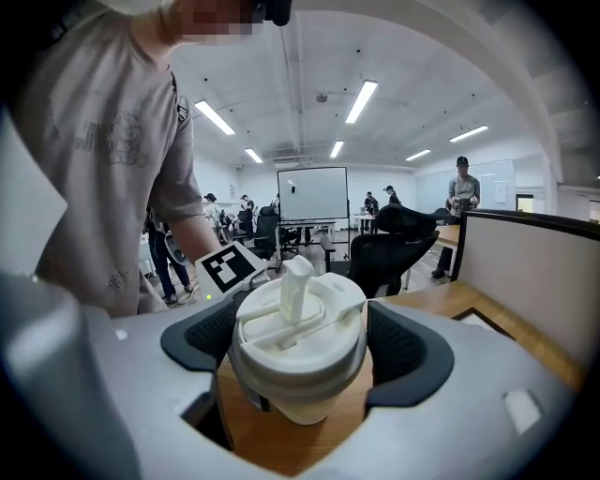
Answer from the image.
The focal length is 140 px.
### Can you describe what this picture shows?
A fisheye view from a gripper shows its dark-padded jaws around a white lidded cup over a wooden desk, with a person standing close by on the left and more people, office chairs and a whiteboard in the bright room behind.

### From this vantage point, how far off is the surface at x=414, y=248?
0.61 m

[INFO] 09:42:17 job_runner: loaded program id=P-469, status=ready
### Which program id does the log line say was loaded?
P-469

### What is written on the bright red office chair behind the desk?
The office chair behind the desk is black, not bright red, and no writing is visible on it.

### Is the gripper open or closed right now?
It is partly open, with its jaws on either side of a white lidded cup.

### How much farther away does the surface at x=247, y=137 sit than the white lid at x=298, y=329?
3.72 m

